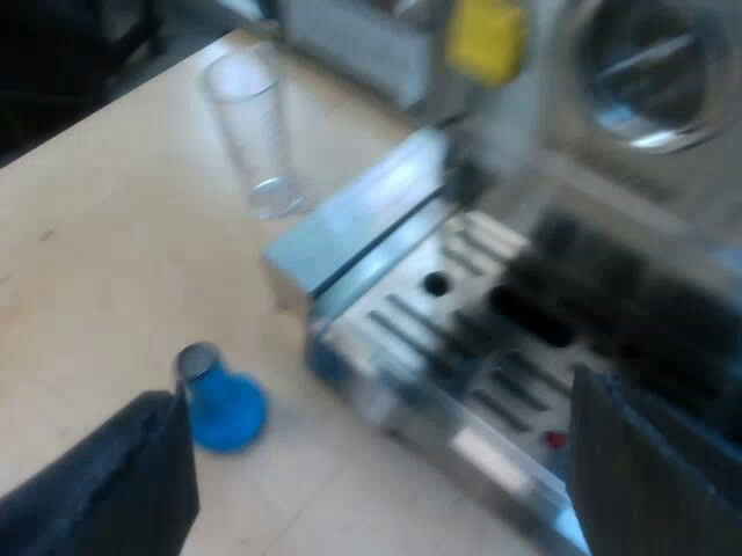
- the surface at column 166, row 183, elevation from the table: 0.0 centimeters.
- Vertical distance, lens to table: 39.6 centimeters.
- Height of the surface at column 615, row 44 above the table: 21.5 centimeters.
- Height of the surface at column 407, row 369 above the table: 5.7 centimeters.
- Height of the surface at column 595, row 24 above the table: 22.2 centimeters.
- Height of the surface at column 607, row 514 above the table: 29.2 centimeters.
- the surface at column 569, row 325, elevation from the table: 5.7 centimeters.
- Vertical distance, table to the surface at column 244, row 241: 0.0 centimeters.
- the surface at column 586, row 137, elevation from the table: 15.2 centimeters.
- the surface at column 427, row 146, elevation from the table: 5.0 centimeters.
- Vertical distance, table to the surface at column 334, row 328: 5.6 centimeters.
